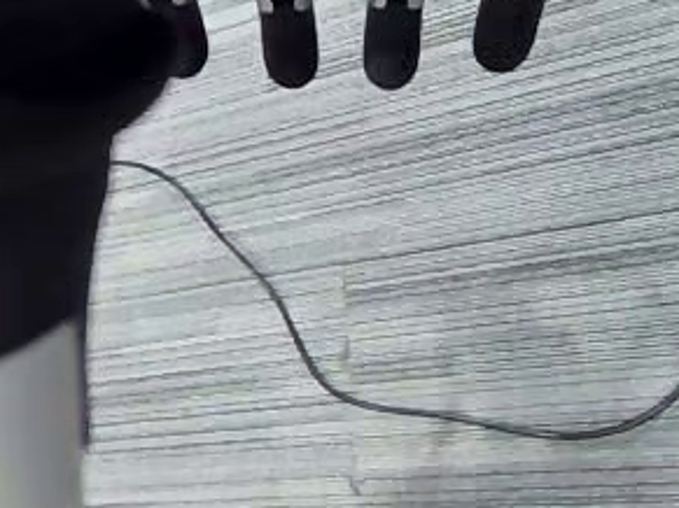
The estimated depth of the spot at (407,152) from the camera is 60 cm.
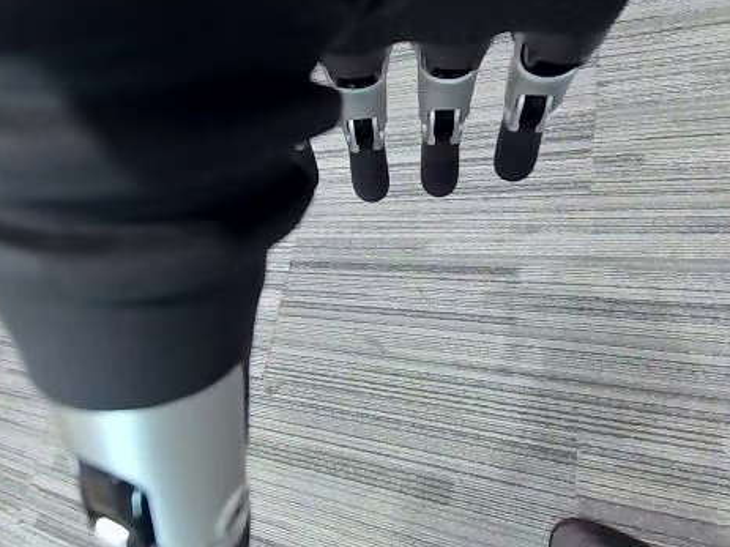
The estimated depth of the spot at (55,535) from the camera is 82 cm.
